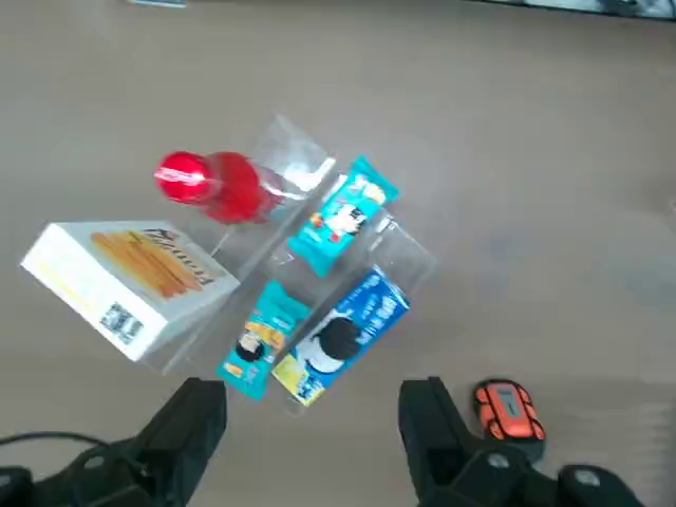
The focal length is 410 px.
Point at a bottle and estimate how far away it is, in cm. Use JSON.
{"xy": [233, 190], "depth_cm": 26.1}
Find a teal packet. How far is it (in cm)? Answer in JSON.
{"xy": [330, 231], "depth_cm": 42.5}
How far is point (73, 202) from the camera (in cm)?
56.5
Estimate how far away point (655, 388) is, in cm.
55.6
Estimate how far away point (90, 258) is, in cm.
25.4
